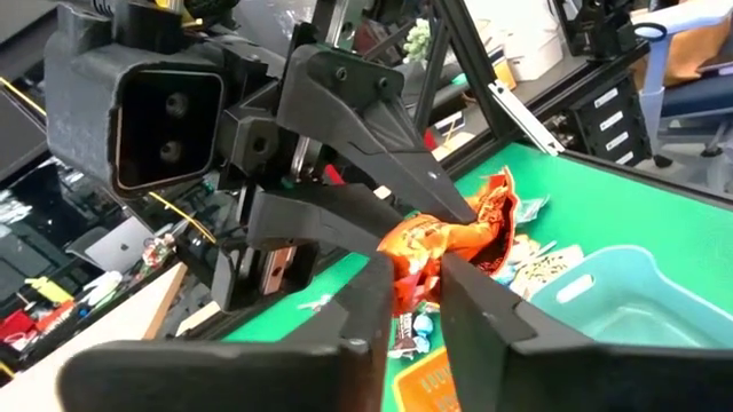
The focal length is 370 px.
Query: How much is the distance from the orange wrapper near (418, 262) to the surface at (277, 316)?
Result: 0.541 metres
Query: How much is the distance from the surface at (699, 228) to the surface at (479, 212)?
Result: 0.321 metres
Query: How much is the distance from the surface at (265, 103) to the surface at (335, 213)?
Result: 0.054 metres
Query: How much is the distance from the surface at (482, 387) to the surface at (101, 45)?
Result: 0.143 metres
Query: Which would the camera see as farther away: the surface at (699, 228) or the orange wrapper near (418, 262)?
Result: That's the surface at (699, 228).
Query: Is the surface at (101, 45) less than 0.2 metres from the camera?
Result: Yes
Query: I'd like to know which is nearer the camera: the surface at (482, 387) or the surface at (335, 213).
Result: It's the surface at (482, 387).
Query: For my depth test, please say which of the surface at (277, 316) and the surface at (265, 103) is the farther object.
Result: The surface at (277, 316) is the more distant one.
